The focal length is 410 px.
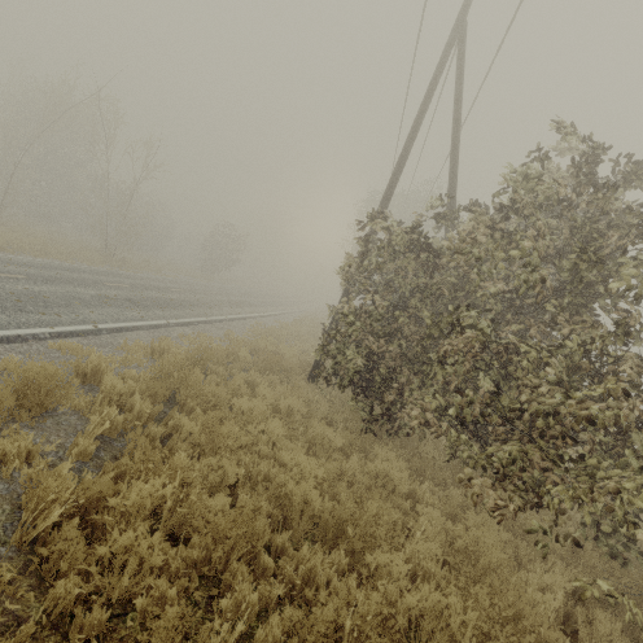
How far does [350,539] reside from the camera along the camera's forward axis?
4424 mm

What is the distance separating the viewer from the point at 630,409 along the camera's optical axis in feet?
14.6

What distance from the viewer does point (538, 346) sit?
19.8 ft

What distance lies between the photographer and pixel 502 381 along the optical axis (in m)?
6.37

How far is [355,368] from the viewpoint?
303 inches

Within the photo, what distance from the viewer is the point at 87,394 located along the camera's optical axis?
609 cm

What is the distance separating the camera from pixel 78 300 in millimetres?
10888

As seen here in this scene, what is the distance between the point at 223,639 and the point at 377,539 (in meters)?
1.82

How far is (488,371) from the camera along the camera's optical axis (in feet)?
20.7

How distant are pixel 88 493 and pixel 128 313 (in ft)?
29.6

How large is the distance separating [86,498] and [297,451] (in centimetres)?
289

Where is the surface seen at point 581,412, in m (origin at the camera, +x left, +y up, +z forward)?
(-2.50, -0.87, 4.14)

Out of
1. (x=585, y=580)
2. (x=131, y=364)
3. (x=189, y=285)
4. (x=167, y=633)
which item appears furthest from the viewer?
(x=189, y=285)

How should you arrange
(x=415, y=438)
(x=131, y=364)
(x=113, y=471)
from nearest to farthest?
(x=113, y=471) → (x=131, y=364) → (x=415, y=438)

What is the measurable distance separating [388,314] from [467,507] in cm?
401

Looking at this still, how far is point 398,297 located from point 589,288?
359 centimetres

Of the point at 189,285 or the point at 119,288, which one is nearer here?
the point at 119,288

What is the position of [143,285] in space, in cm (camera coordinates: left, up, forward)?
(778, 157, 1772)

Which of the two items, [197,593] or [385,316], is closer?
[197,593]

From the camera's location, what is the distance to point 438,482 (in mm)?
7311

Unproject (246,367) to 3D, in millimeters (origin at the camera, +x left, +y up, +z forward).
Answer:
(1912, -1162, 10577)

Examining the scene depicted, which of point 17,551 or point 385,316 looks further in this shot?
point 385,316
